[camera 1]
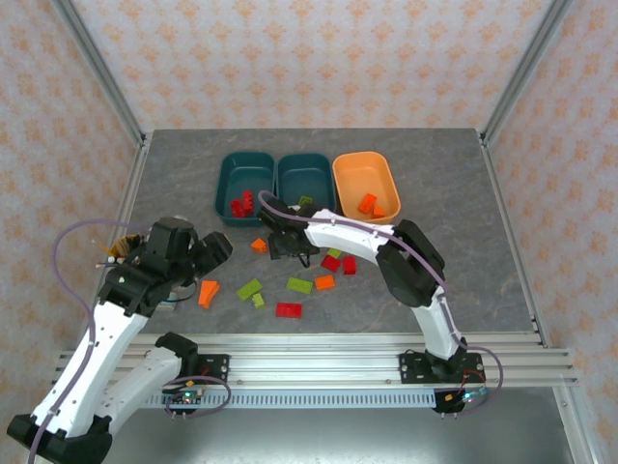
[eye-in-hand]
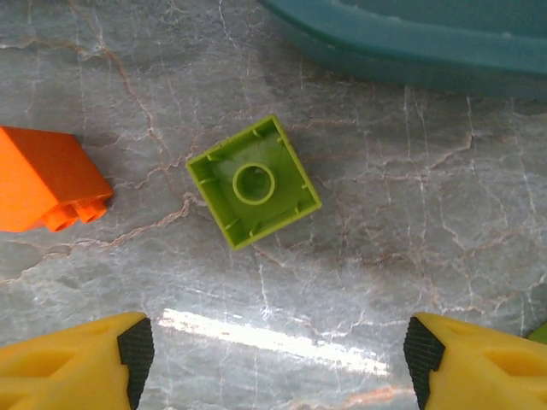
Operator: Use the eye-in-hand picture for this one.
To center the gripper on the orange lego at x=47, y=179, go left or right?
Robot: left
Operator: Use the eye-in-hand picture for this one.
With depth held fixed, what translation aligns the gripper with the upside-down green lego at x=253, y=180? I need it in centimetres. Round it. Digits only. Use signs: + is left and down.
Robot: 1, -3
